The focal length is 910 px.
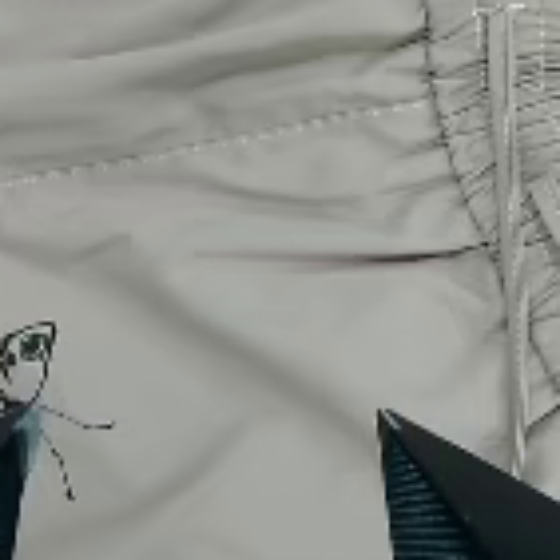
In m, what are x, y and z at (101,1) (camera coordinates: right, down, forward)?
(-0.071, -0.110, 0.361)

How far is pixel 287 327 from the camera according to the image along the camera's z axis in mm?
352

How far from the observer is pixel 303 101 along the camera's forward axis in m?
0.351

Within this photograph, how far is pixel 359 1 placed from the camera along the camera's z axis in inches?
13.71

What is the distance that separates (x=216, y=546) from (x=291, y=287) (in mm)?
107

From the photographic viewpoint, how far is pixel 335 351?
34.9 centimetres

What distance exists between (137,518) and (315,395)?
8.9cm

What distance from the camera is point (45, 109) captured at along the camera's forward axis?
36.4 centimetres

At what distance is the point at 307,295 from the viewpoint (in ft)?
1.151

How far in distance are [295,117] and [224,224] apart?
0.049 meters

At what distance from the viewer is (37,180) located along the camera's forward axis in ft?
1.204

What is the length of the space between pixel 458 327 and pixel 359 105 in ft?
0.297

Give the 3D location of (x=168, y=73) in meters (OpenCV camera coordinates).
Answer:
(-0.044, -0.081, 0.358)

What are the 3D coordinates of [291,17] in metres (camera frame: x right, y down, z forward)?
(0.004, -0.099, 0.352)

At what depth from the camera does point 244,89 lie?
355mm

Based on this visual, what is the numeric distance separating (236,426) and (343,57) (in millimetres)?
147

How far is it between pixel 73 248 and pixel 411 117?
14.1 centimetres

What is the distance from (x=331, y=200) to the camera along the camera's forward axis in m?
0.348
